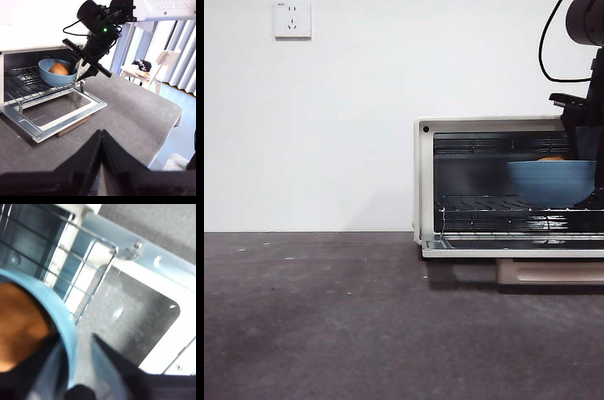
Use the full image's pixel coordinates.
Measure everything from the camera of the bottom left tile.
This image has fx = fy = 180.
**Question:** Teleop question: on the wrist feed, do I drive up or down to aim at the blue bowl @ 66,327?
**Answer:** Up in the wrist-cam view.

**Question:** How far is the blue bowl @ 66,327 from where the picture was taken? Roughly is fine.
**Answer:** Its depth is about 114 mm.

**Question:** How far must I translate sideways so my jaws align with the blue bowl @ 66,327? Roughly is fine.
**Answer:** Something like 7 mm to the left.

